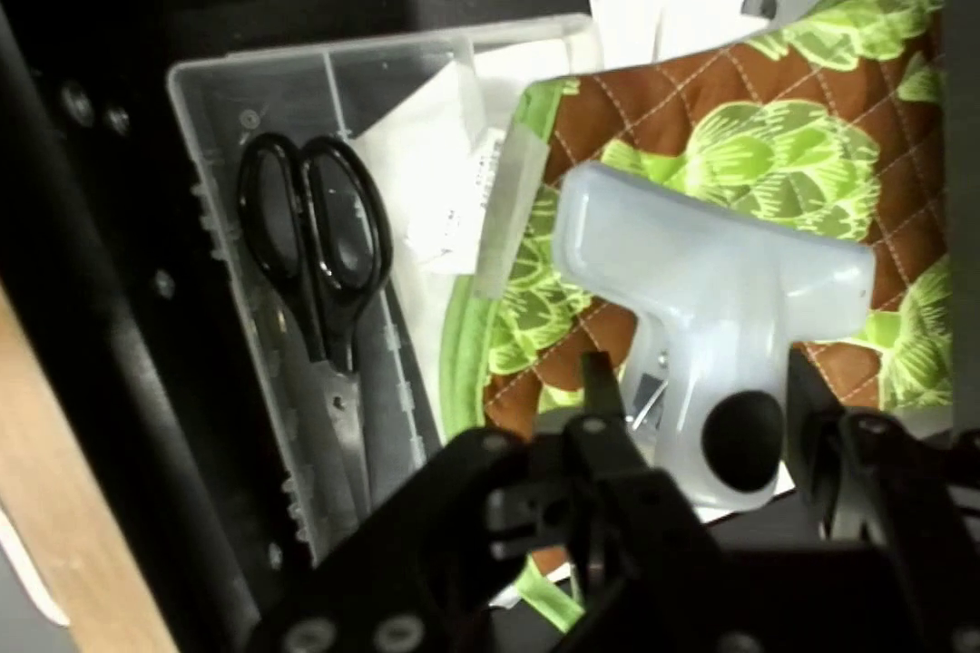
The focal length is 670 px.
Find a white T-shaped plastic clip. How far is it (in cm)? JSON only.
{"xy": [739, 287], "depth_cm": 15.5}
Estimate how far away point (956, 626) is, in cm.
7.2
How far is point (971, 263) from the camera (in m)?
0.20
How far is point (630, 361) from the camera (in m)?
0.17
